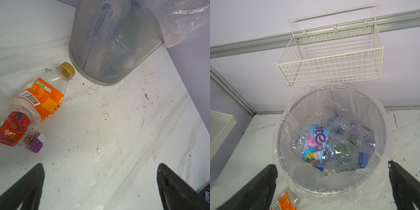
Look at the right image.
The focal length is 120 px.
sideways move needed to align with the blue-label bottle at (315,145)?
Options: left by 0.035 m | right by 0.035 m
left by 0.035 m

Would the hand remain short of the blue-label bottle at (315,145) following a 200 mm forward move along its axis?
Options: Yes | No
No

